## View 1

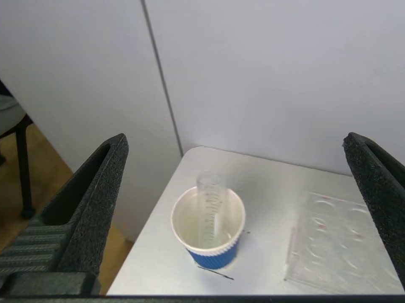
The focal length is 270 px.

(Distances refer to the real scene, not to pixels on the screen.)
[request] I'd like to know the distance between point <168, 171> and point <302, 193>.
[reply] Around 319 millimetres, point to point.
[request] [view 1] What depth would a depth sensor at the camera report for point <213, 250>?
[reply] 278 millimetres or so.
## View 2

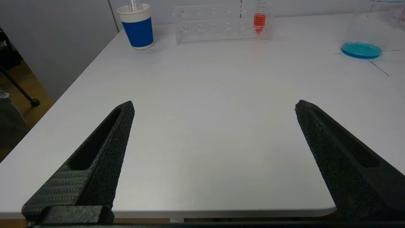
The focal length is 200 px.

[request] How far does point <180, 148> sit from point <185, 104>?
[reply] Straight line: 92 millimetres.
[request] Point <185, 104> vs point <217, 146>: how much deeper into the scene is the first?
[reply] Roughly 72 millimetres.
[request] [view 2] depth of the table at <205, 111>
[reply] Looks like 320 millimetres.
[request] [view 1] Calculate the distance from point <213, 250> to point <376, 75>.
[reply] It comes to 255 millimetres.
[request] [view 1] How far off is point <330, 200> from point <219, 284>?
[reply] I get 194 millimetres.
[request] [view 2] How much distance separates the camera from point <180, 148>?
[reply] That's 267 millimetres.
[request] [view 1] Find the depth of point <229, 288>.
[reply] Estimated at 329 millimetres.
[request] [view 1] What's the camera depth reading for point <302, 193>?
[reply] Point <302, 193> sits about 401 millimetres away.
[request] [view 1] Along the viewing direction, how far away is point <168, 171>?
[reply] The camera is 627 millimetres from point <168, 171>.
